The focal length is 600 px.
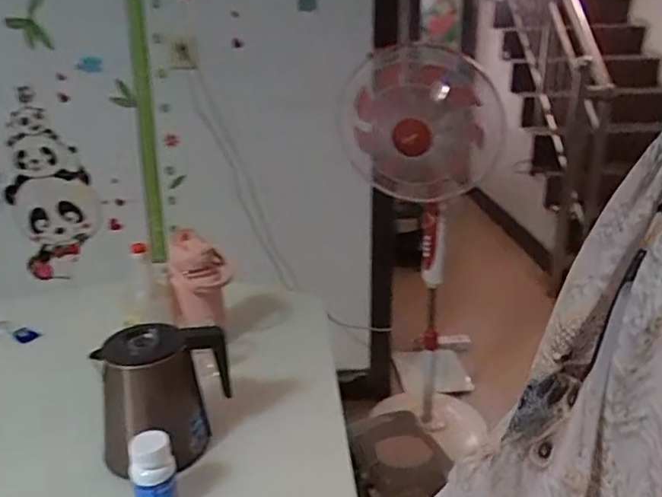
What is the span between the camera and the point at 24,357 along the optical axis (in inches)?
44.79

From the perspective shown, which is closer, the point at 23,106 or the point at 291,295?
the point at 291,295

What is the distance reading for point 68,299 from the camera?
4.122 ft

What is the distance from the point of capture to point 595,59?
259.7cm

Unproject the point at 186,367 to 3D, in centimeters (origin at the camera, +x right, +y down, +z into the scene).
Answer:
(-19.8, 16.3, 82.4)

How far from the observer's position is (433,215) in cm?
169.9

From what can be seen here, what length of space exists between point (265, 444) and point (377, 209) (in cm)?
102.3

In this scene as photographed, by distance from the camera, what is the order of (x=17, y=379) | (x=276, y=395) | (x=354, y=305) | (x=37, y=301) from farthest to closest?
(x=354, y=305)
(x=37, y=301)
(x=17, y=379)
(x=276, y=395)

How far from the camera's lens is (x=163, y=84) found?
2033 mm

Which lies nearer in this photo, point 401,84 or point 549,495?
point 549,495

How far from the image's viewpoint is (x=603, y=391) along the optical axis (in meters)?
0.285

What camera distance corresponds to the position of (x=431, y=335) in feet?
5.828

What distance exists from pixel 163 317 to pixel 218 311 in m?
0.100

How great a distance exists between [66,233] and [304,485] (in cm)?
143.9

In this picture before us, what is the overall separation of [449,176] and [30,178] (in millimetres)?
1376

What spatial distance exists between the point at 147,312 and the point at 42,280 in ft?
3.794

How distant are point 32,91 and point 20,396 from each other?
141.3 cm

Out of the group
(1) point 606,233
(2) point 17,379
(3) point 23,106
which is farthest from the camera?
(3) point 23,106

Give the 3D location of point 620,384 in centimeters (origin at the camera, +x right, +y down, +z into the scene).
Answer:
(13.4, 6.3, 27.7)

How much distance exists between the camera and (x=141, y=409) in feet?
2.612

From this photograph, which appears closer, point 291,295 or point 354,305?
point 291,295

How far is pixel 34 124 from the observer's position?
2.009 meters

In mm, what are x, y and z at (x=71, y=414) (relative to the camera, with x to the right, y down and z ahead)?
(-442, 282, 1024)
